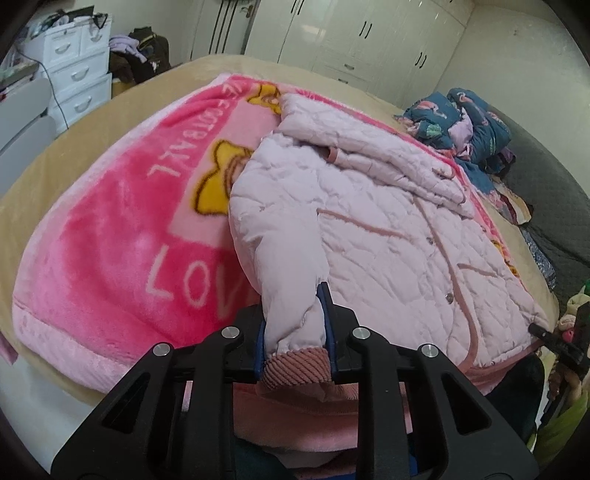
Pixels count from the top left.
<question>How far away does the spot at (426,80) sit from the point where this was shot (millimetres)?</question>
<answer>Roughly 2034mm from the viewpoint.</answer>
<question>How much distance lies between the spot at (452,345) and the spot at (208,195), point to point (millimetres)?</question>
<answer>Looks like 334mm.</answer>
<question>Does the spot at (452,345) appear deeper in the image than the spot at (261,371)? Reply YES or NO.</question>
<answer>YES</answer>
